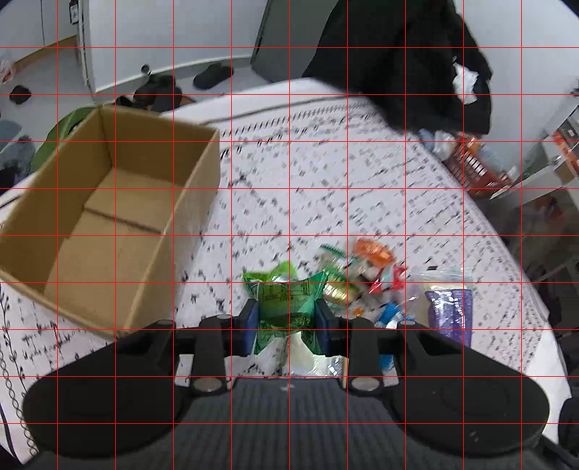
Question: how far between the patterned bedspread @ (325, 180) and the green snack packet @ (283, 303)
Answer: Looks like 25.6 centimetres.

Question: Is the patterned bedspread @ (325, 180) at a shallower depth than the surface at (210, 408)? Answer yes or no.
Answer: no

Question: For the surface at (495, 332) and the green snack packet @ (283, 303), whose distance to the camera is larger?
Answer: The surface at (495, 332) is farther.

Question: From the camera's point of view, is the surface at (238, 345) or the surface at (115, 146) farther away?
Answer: The farther one is the surface at (115, 146).

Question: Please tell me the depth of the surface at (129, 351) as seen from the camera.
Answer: The depth is 7.3 centimetres.

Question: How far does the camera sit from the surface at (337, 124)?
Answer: 43.0 centimetres.

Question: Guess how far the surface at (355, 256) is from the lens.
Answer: 29.9 centimetres from the camera.

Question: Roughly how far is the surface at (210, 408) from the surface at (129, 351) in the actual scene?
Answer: 4.2 centimetres or so.

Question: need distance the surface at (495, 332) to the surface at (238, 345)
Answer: It's about 41.3 centimetres.

